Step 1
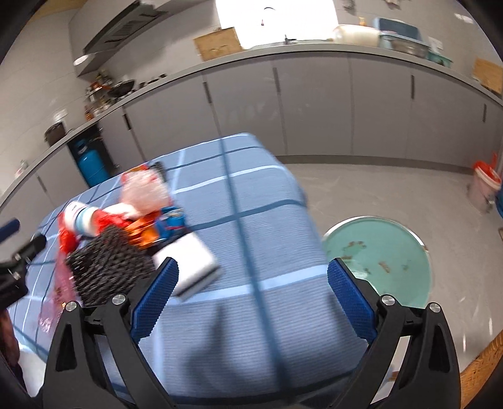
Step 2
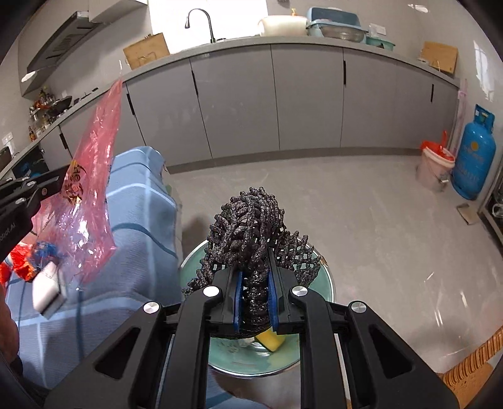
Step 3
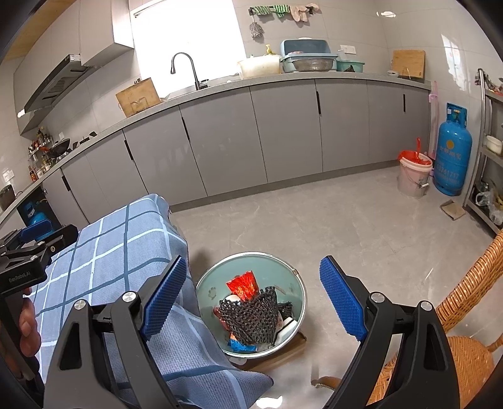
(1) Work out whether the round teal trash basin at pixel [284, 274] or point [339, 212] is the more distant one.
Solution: Probably point [339, 212].
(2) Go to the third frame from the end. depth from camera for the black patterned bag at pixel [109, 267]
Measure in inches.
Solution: It's 6.6 in away.
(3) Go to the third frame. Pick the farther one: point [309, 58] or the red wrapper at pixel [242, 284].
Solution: It's point [309, 58].
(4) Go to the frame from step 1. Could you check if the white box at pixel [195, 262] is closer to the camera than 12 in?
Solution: Yes
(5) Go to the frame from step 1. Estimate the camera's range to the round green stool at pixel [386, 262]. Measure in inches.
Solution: The depth is 12.9 in.
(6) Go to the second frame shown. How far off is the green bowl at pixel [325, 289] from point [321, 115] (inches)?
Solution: Straight line: 41.5 in.
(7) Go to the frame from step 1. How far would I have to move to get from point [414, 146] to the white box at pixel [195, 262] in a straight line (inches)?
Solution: About 55.4 in apart.
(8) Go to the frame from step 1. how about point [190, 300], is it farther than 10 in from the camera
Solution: No
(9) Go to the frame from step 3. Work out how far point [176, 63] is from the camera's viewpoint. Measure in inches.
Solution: Its depth is about 46.8 in.
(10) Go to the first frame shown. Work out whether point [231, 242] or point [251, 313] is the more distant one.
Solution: Point [231, 242].
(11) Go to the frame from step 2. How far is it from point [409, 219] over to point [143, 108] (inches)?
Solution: The distance is about 62.5 in.
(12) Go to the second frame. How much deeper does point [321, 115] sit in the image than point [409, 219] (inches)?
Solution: Something like 10.4 in.
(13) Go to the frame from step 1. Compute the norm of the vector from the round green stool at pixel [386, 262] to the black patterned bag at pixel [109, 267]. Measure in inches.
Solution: It comes to 18.8 in.
